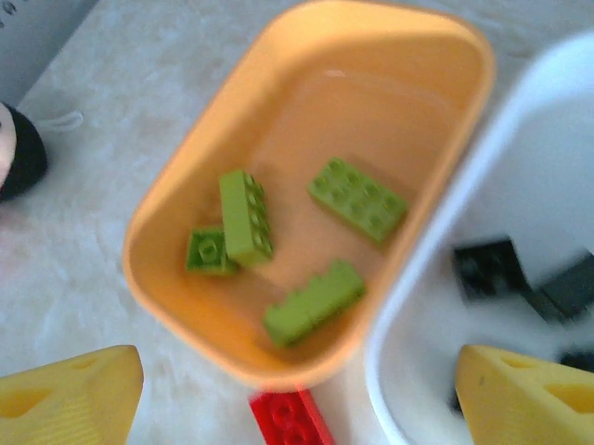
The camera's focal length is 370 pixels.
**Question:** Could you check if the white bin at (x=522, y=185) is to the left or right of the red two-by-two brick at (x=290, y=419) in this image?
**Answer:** right

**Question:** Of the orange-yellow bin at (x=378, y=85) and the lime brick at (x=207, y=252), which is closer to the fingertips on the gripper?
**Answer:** lime brick

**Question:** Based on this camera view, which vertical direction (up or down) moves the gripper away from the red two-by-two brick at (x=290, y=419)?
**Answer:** up

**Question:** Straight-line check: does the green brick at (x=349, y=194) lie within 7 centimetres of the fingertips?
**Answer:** No.

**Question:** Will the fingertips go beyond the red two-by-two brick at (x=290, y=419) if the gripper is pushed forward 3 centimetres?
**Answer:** No.

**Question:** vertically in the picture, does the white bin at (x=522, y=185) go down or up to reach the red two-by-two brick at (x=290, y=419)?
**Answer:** down

